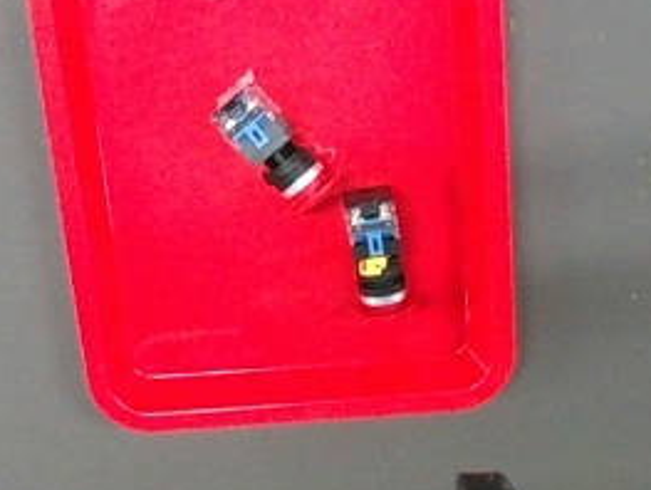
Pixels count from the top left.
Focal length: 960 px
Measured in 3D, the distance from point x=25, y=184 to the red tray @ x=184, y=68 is 4.9 in.
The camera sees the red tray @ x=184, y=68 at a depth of 22.3 in.
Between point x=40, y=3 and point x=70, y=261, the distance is 6.1 in.
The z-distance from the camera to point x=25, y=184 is 23.0 in.
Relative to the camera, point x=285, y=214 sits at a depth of 23.5 in.
